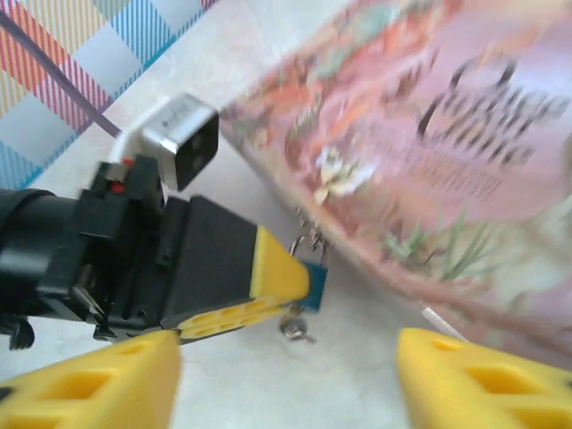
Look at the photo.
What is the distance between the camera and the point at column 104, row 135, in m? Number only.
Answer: 0.530
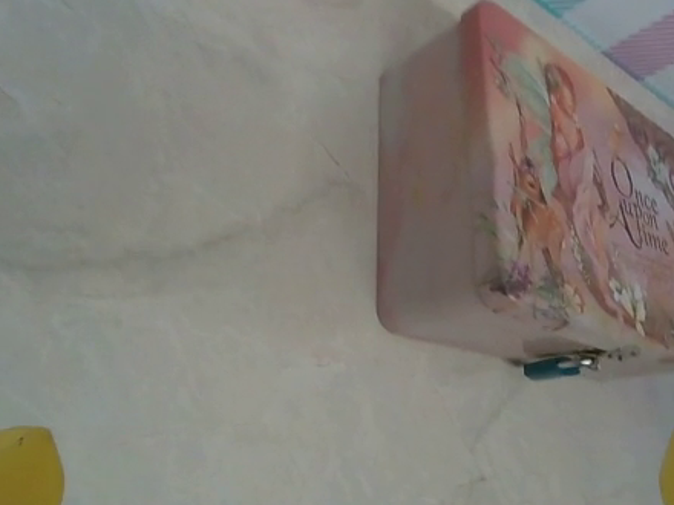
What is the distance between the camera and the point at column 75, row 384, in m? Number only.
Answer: 0.228
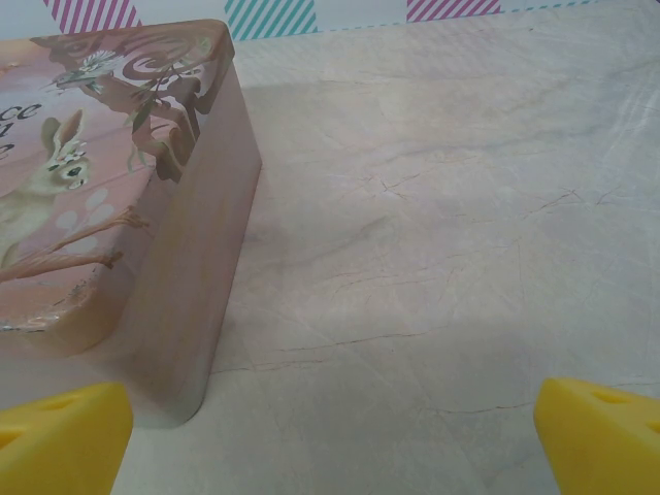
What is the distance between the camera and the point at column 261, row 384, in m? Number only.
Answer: 0.169
